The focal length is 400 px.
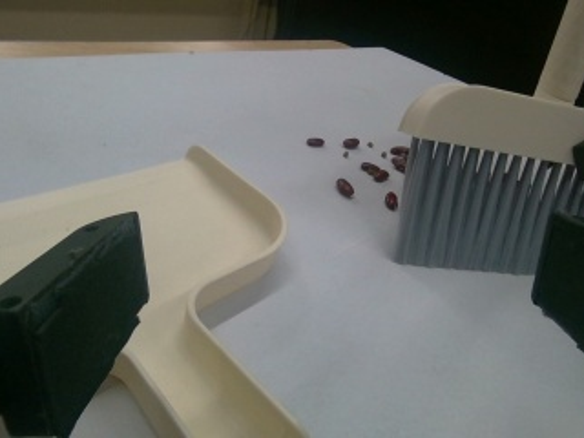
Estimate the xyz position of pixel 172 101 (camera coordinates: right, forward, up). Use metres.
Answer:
(-0.096, 0.320, 0.095)

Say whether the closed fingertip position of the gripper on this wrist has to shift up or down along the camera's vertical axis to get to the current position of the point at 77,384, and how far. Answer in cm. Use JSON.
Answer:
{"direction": "down", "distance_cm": 2.5}

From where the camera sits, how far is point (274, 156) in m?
0.28

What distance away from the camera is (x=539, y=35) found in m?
0.86

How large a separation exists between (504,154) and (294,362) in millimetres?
153

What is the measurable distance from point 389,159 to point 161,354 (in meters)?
0.24

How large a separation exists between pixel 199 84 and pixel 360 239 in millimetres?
226

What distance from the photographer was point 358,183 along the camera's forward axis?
277mm

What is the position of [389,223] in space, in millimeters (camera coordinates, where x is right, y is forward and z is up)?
(61, 245, -3)

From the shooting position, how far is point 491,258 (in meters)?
0.23

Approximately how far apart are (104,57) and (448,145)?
319 millimetres

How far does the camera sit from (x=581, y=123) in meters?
0.21

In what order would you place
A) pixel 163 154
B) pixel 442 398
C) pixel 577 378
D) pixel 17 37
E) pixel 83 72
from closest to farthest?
pixel 442 398 → pixel 577 378 → pixel 163 154 → pixel 83 72 → pixel 17 37

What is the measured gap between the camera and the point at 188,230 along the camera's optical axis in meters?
0.20

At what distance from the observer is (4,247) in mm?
164

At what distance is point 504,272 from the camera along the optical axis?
0.23m

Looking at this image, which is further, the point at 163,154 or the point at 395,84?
the point at 395,84

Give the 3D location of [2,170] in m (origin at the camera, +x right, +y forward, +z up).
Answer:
(-0.149, 0.205, 0.025)

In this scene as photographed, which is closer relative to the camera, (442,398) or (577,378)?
(442,398)

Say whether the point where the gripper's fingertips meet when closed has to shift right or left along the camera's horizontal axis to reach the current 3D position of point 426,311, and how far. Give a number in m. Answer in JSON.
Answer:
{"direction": "right", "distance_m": 0.053}

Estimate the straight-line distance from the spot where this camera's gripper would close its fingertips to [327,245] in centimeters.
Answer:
10.4

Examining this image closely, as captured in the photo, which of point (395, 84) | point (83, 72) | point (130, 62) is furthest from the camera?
point (395, 84)

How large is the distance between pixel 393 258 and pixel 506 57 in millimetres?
914

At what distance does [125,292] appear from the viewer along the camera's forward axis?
3.09 inches

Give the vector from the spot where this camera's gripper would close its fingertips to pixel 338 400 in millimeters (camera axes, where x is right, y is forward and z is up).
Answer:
(5, 32, -64)

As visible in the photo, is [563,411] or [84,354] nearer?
[84,354]

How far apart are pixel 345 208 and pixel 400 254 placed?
0.05m
